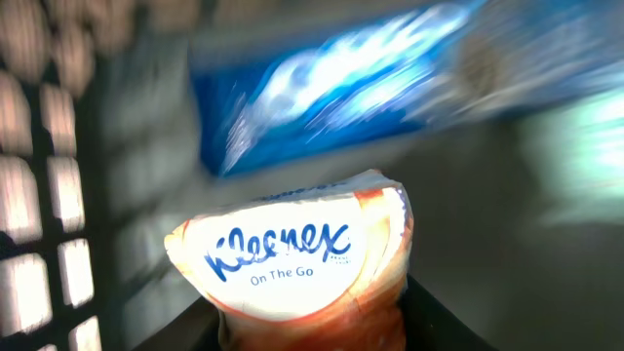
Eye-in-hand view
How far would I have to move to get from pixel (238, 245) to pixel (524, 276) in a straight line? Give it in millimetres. 166 millimetres
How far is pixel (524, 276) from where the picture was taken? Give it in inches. 6.5 inches
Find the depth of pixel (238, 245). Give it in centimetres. 6.6 centimetres
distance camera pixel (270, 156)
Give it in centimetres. 15.7 centimetres
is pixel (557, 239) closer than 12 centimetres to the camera No
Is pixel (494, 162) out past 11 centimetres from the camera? Yes
